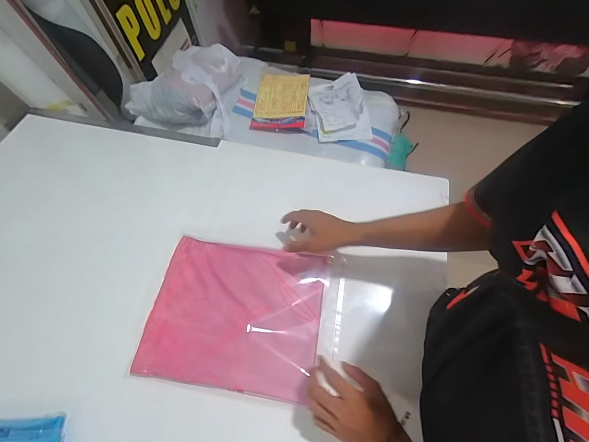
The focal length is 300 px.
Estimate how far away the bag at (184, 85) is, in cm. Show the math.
Edge pixels: (130, 86), (241, 86)
Real size ≈ 34.3 cm
Size in pixels = 241 - 130 = 111 px
Depth = focal length * real size / size in pixels = 300 * 34.3 / 111 = 92.7 cm
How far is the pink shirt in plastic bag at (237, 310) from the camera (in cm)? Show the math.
Edge pixels: (148, 313), (336, 345)
Real size ≈ 36.4 cm
Size in pixels = sqrt((336 - 148)^2 + (345 - 313)^2) = 191 px
Depth = focal length * real size / size in pixels = 300 * 36.4 / 191 = 57.2 cm
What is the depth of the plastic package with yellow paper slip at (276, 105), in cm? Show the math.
Edge pixels: (254, 104), (307, 104)
Real size ≈ 16.7 cm
Size in pixels = 307 - 254 = 53 px
Depth = focal length * real size / size in pixels = 300 * 16.7 / 53 = 94.5 cm
